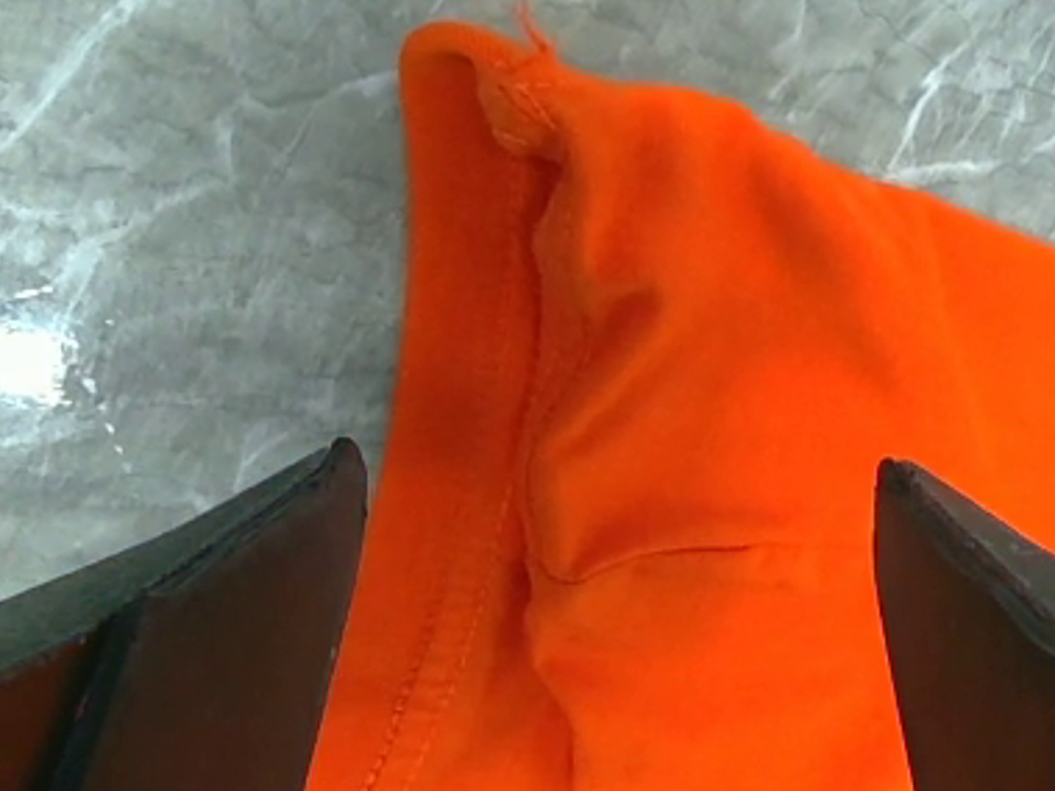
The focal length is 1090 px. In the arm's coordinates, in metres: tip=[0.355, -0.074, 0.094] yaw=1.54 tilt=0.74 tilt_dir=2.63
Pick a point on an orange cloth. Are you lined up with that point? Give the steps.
Orange cloth: pixel (611, 781)
Where the gripper would land if it went straight down: (482, 349)
Offset right in the image ~ 0.027 m
Offset up in the image ~ -0.105 m
Image right, in the arm's axes = (cos(yaw), sin(yaw)) = (cos(1.54), sin(1.54)) = (0.031, 1.000)
Image up, in the arm's axes = (-sin(yaw), cos(yaw)) = (-1.000, 0.031)
Move = offset right * image right + offset up * image up = 0.027 * (0.031, 1.000) + (-0.105) * (-1.000, 0.031) = (0.106, 0.024) m
Target = tip + move = (0.355, -0.074) + (0.106, 0.024) = (0.461, -0.050) m
Length of the move = sqrt(0.106**2 + 0.024**2) = 0.109 m
Lined up (within 0.02 m)? 0.109 >= 0.02, so no
